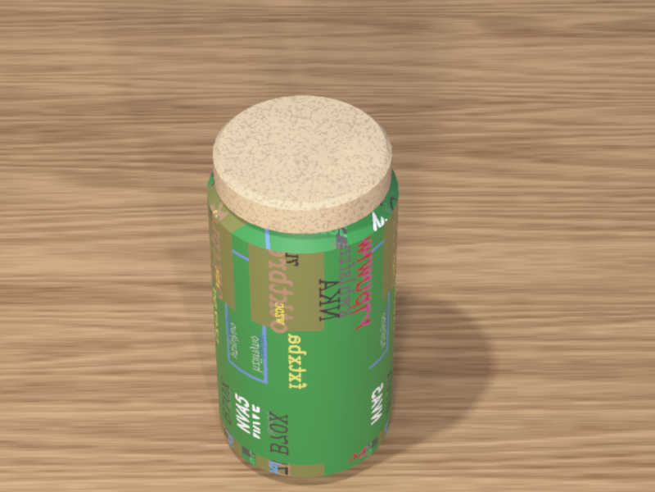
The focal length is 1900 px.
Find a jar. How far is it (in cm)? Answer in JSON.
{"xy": [304, 284], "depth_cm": 69.5}
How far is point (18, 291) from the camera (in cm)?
85.6
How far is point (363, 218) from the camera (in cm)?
69.1
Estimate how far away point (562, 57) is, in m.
0.99
